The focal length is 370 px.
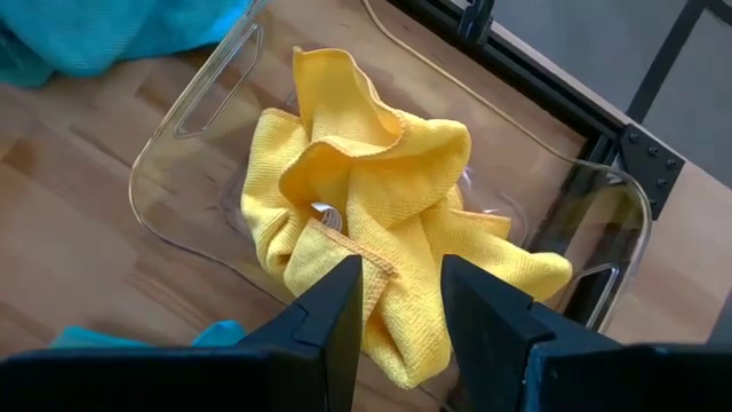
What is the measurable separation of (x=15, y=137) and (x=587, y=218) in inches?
17.93

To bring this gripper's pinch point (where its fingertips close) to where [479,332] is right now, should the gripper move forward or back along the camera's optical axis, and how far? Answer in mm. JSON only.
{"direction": "back", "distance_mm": 31}

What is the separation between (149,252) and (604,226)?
0.374 metres

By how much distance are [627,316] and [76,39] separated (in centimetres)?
48.0

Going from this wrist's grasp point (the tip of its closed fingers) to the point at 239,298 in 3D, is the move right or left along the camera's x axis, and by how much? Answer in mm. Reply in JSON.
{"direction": "left", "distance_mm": 111}

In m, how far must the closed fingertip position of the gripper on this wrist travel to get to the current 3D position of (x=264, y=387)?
0.077

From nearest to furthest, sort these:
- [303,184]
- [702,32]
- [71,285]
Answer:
[303,184] < [71,285] < [702,32]

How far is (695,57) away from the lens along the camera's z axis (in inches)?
54.97

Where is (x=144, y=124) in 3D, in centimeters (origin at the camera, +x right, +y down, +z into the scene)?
(-17.4, -6.3, 28.2)

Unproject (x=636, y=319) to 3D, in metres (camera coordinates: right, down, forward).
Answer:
(0.234, 0.100, 0.325)

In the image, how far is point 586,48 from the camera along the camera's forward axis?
1.329m

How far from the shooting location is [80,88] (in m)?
0.278

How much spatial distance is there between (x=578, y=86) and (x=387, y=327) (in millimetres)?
290

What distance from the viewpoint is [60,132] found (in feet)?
0.896

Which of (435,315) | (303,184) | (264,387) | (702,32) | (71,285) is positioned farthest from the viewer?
(702,32)

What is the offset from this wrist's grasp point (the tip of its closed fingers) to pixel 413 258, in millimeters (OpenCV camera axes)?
(11, 8, 88)

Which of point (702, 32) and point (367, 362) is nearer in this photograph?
point (367, 362)

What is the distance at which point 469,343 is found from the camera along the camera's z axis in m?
0.085

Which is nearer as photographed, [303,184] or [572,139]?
[303,184]

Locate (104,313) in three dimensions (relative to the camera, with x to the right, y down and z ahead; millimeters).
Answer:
(-195, 77, 267)

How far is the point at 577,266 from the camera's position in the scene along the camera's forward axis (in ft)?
1.050

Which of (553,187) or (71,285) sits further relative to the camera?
(553,187)

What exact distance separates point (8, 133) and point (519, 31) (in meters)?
1.407

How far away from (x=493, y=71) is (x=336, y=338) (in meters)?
0.314

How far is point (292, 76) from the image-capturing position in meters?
0.301

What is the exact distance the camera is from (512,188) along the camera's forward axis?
1.049 ft

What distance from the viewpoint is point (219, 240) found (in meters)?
0.283
